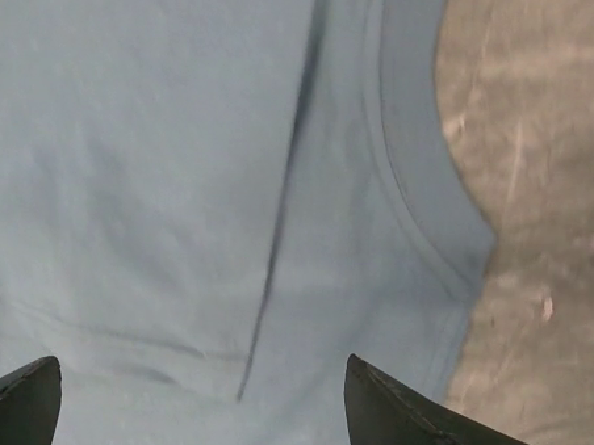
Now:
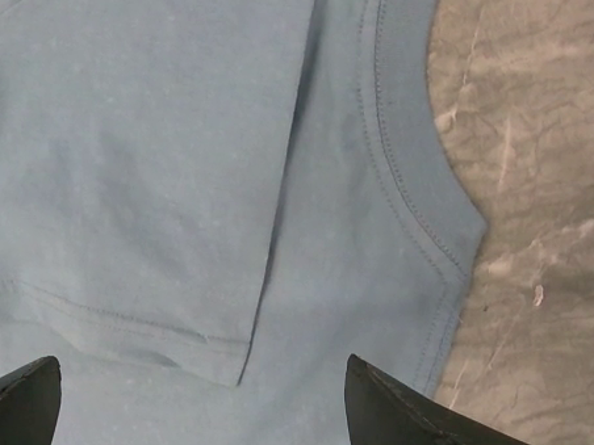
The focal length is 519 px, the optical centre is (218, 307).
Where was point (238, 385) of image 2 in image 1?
[238, 401]
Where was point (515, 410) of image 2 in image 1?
[522, 423]
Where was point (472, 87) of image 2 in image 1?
[482, 92]
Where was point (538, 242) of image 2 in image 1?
[548, 254]
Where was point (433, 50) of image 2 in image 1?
[441, 52]
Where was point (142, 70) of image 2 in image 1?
[131, 74]
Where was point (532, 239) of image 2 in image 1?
[542, 251]
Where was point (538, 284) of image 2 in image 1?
[547, 297]
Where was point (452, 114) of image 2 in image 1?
[461, 120]
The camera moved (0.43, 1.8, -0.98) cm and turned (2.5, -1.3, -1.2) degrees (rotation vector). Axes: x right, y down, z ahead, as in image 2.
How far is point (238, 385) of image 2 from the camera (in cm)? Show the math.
Match in image 1: (238, 401)
Lens distortion: small
With the camera's turn undone = (238, 401) rotated by (-2.5, 1.3, 1.2) degrees = (248, 425)
Shift in y = 425 - 385 = 40 px
Pixels from centre = 425 - 307 = 118 px
Depth = (focal length * move down - pixels from centre * move ahead) / shift = (519 * 1.8 - 118 * (-0.98)) / 40 = (934.2 - (-115.64)) / 40 = 1049.84 / 40 = 26.2 cm
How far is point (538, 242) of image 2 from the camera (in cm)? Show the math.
Match in image 1: (548, 254)
Lens distortion: small
With the camera's turn undone = (548, 254) rotated by (-2.5, 1.3, 1.2) degrees = (564, 283)
Shift in y = 283 - 242 = 41 px
Pixels from centre = 283 - 307 = -24 px
Depth = (focal length * move down - pixels from centre * move ahead) / shift = (519 * 1.8 - (-24) * (-0.98)) / 41 = (934.2 - 23.52) / 41 = 910.68 / 41 = 22.2 cm
